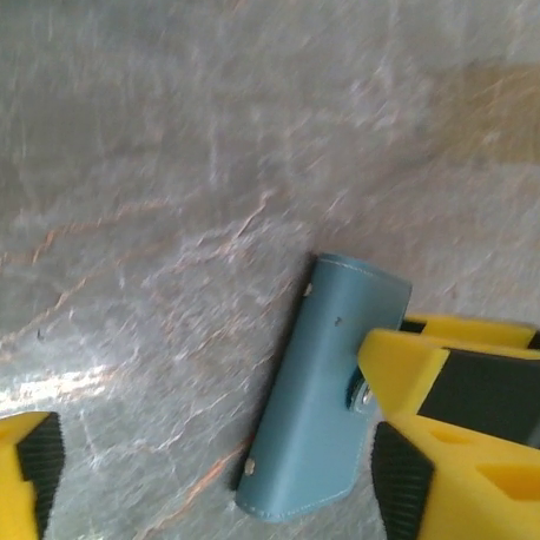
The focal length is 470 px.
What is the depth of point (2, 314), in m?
0.110
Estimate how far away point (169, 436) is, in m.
0.157
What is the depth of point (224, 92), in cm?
13.9
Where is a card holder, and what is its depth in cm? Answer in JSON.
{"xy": [322, 415], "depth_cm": 18.6}
